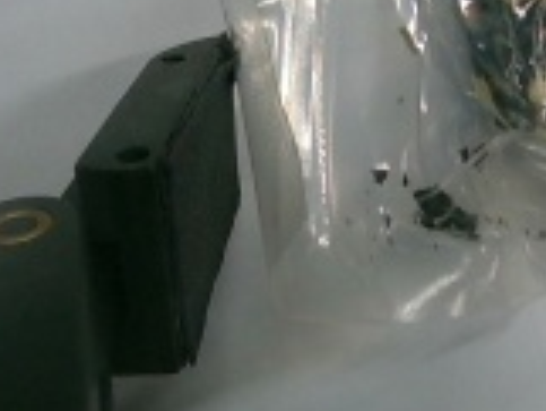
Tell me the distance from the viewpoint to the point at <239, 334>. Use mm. approx. 102 mm
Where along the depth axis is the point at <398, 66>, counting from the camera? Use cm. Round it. approx. 11 cm
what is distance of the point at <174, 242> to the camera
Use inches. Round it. approx. 3 in
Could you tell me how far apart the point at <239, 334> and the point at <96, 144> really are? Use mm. approx. 38 mm
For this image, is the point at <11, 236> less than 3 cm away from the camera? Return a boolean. false
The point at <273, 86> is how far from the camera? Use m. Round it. approx. 0.10 m
